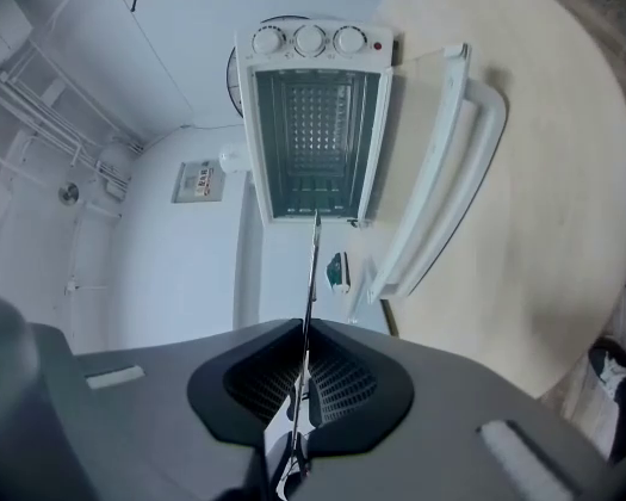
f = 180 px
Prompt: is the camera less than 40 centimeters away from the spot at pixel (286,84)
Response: Yep

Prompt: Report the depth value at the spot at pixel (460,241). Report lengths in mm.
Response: 155 millimeters

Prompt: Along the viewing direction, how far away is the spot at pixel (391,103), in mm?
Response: 246 millimeters

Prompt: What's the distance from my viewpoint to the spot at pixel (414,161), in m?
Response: 0.223 meters

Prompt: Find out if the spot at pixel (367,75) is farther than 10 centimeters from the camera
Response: Yep

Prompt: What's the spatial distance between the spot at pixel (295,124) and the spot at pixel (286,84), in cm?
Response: 7.6 centimeters

